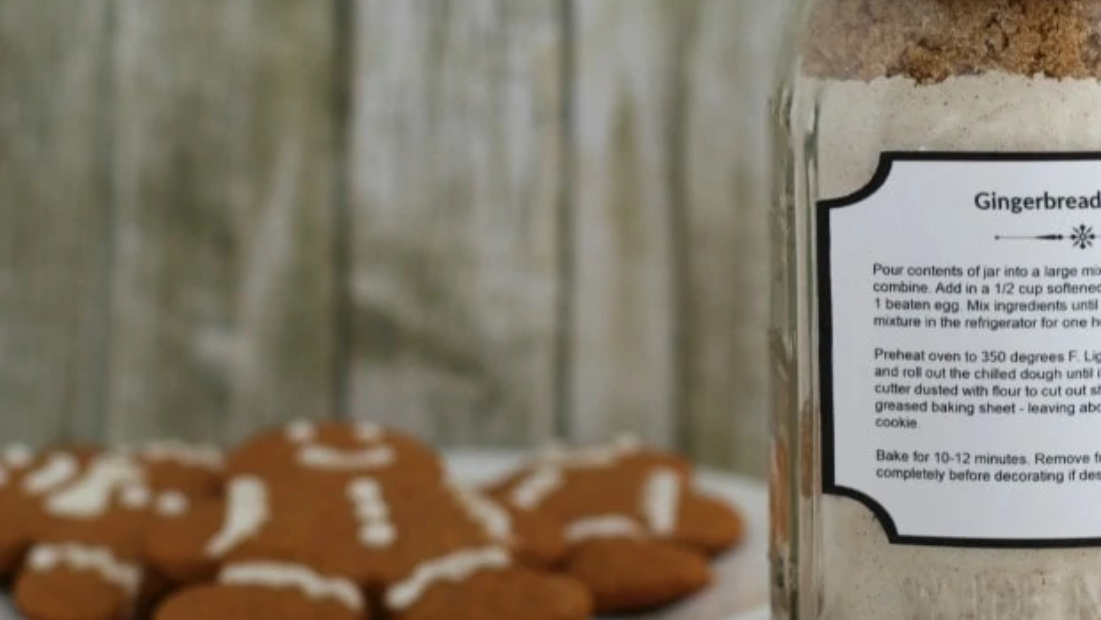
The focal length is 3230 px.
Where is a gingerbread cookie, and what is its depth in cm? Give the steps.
Location: (354, 553)
Edges: (158, 535), (585, 592)
Size in pixels = √((585 − 158)² + (592 − 535)²) = 431 px
Physical size ≈ 8.7 cm
Distance from the camera = focal length × physical size / size in pixels = 3230 × 8.7 / 431 = 65.2 cm
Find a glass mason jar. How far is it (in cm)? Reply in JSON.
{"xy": [1055, 294], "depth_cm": 53.5}
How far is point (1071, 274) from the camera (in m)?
0.53
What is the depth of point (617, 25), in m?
0.80
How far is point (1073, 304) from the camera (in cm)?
53.5
